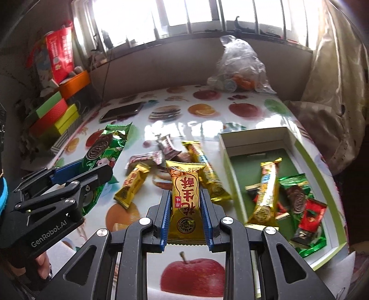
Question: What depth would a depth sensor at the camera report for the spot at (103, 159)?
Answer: 13.7cm

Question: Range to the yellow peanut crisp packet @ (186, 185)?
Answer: 11.5cm

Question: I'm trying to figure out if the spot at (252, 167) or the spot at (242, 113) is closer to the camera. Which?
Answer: the spot at (252, 167)

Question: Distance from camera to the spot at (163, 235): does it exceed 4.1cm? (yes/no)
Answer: yes

